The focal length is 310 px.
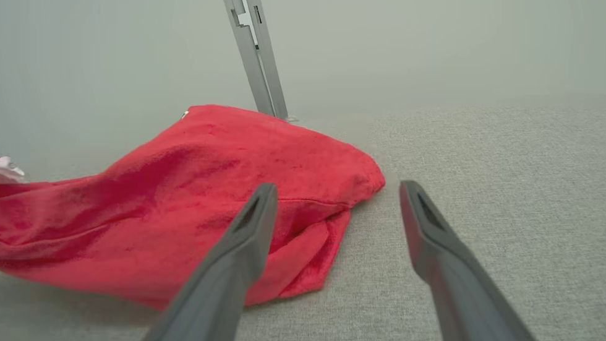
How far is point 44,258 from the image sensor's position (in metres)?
0.194

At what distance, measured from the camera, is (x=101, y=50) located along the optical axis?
0.742 m

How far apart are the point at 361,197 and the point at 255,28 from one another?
0.564m

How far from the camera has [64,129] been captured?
874 mm

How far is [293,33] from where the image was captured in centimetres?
67.0

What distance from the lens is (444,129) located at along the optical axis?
0.342 meters

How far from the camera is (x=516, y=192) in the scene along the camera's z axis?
23.6 cm

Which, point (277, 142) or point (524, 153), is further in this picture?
point (524, 153)

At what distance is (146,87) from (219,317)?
2.756 ft

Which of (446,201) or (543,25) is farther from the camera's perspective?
(543,25)

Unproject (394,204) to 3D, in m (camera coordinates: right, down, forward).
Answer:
(0.076, 0.029, 0.250)

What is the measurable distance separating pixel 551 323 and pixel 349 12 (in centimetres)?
63.3

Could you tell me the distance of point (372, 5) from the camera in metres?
0.618

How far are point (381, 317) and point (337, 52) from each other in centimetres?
61.2

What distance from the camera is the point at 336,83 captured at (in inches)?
28.32

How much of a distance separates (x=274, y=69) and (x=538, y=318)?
675 millimetres

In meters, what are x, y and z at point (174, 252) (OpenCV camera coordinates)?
(-0.077, 0.049, 0.189)

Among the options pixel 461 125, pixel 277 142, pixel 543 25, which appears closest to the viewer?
pixel 277 142

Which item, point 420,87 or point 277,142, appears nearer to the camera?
point 277,142

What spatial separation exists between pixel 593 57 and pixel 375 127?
634 millimetres

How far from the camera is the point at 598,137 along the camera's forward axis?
27.9 centimetres

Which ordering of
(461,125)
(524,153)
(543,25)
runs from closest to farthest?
1. (524,153)
2. (461,125)
3. (543,25)

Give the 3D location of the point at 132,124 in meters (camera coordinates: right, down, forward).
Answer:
(-0.453, -0.122, 0.844)
